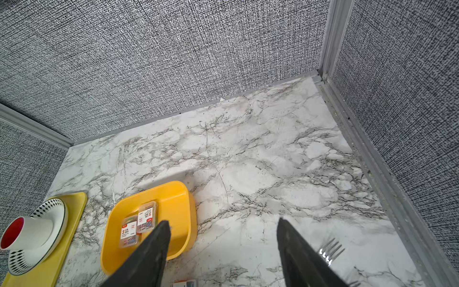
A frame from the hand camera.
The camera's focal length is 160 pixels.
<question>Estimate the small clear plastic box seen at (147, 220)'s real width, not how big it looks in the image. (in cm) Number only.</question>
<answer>5.4</answer>
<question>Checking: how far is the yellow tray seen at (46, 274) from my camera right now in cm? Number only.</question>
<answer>47.3</answer>
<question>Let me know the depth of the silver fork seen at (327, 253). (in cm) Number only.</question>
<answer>32.5</answer>
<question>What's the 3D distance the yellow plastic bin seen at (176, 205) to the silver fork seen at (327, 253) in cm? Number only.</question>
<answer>37.6</answer>
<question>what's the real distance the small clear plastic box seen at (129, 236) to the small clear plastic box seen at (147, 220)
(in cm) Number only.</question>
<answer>5.7</answer>
